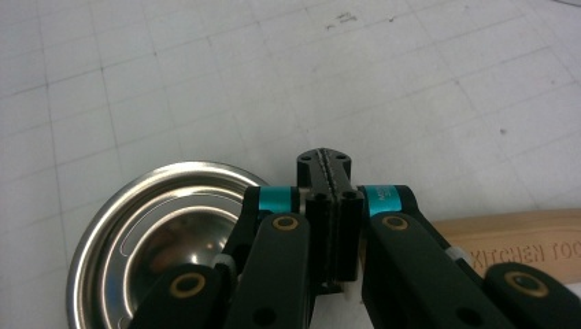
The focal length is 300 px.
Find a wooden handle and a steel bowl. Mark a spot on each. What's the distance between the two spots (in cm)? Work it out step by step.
Wooden handle: at (533, 237), depth ~ 8.6 cm
Steel bowl: at (161, 228), depth ~ 9.6 cm
Difference across the image ~ 11.3 cm
Depth difference = 9.6 - 8.6 = 1.0 cm
Total distance = sqrt(difference across the image**2 + depth difference**2) = sqrt(11.3**2 + 1.0**2) = 11.3 cm
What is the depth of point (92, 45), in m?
0.134
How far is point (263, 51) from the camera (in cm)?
13.2
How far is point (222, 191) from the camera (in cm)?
9.9
